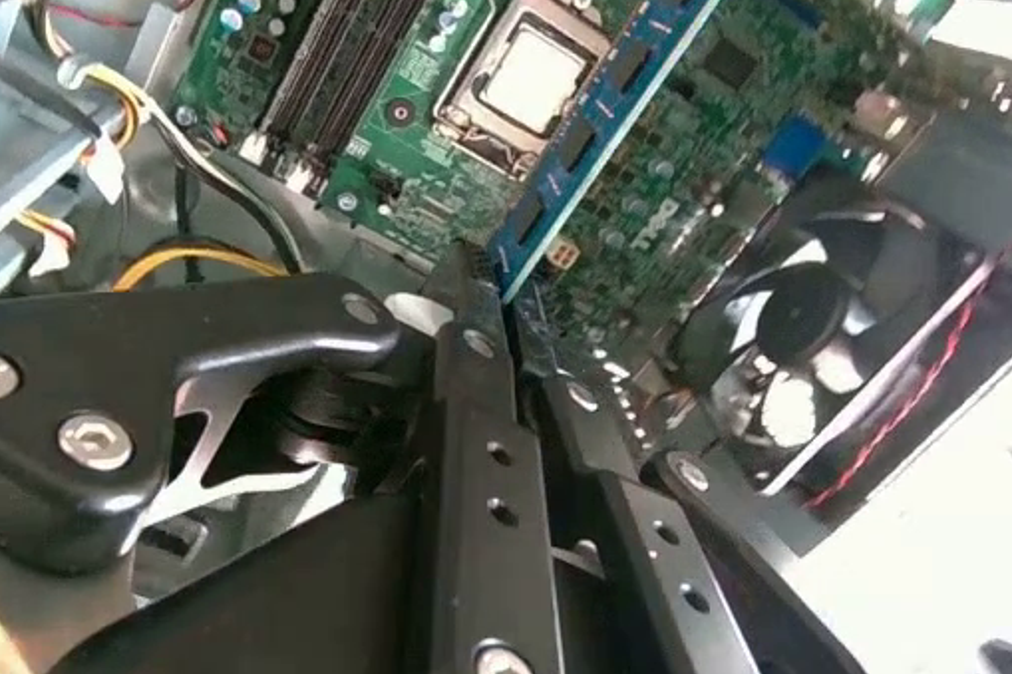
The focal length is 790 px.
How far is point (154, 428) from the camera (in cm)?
7.9
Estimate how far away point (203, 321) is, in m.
0.10
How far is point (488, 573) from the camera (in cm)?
7.6
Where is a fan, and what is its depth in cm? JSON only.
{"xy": [810, 315], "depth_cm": 25.7}
